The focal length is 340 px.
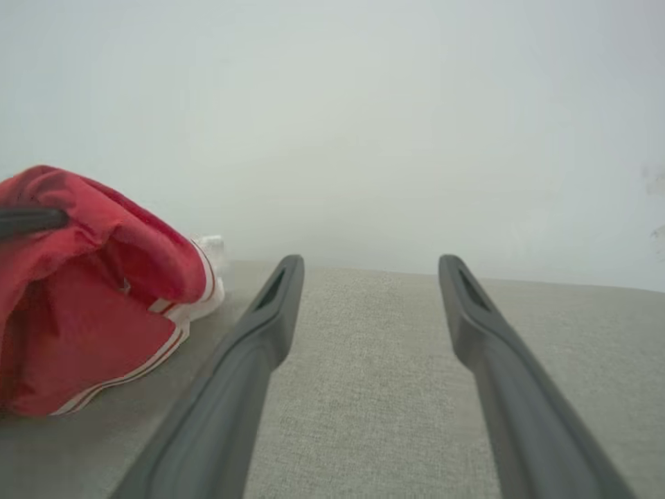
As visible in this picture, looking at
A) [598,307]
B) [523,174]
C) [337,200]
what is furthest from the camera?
[337,200]

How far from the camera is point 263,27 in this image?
0.540m

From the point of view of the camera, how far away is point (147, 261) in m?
0.243

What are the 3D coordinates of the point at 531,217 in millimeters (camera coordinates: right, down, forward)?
(336, -55, 538)

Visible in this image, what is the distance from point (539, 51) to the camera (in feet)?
1.466

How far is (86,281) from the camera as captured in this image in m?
0.231

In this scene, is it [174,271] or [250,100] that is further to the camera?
[250,100]

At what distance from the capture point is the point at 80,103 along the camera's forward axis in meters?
0.686

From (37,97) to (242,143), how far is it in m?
0.455

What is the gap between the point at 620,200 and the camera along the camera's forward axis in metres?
0.489

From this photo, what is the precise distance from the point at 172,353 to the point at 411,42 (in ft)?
1.682

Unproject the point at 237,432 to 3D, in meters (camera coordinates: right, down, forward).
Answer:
(-0.018, 0.035, 0.066)

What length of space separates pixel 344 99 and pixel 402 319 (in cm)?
38.1

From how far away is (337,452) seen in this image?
0.721 ft

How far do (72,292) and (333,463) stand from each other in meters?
0.199

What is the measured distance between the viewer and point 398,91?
1.709 feet

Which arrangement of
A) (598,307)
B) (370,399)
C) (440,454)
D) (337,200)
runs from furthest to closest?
(337,200)
(598,307)
(370,399)
(440,454)

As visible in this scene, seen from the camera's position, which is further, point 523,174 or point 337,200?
point 337,200

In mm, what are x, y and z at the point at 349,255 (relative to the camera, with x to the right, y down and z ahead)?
(33, 11, 658)

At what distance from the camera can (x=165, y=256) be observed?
239mm

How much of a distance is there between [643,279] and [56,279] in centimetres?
77.5

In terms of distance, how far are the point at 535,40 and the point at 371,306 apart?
1.455 feet

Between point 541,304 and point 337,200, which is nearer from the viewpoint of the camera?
point 541,304
